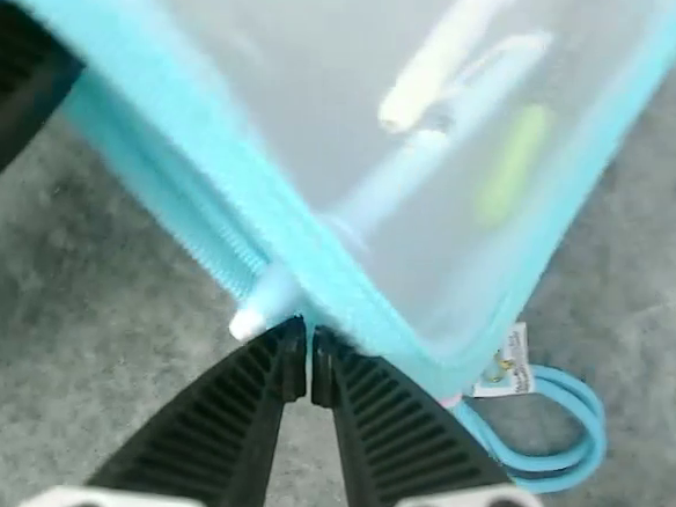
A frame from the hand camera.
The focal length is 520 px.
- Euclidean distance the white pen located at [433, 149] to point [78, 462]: 0.176 m
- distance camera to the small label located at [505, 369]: 0.212 m
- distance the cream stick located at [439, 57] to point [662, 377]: 0.165 m
